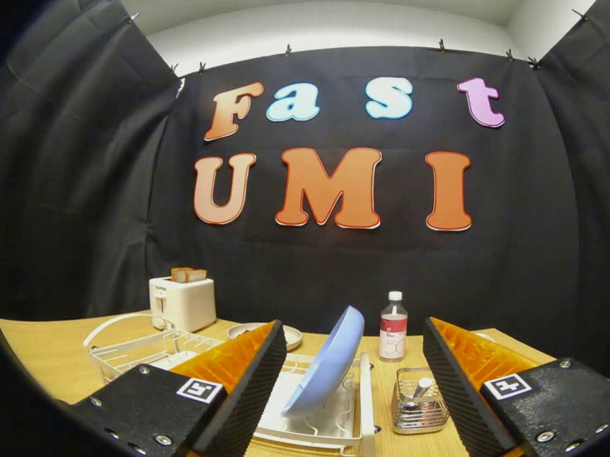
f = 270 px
**Measure the spot at pixel x=189, y=78 to the spot at pixel x=368, y=66, straight line. Use m.**
It comes to 0.960 m.

**Measure the spot at pixel x=164, y=197 to the spot at pixel x=420, y=163, straight line. Use m.**
It comes to 1.024 m.

**Measure the spot at pixel x=176, y=40 to the spot at pixel x=397, y=315, straight line. Use m.**
It comes to 2.338 m.

**Find the distance between the spot at pixel x=164, y=197 and the camera. Use m.**
Approximately 1.059 m.

**Are the camera and the spot at pixel x=397, y=315 separated by more than 0.34 m?**
Yes.

**Which is closer to the camera if you compare the spot at pixel x=420, y=163 and the spot at pixel x=189, y=78?**
The spot at pixel x=420, y=163 is nearer the lens.

**Could you estimate how far the spot at pixel x=508, y=94 is from the camera (m)?**
I'd estimate 0.750 m.

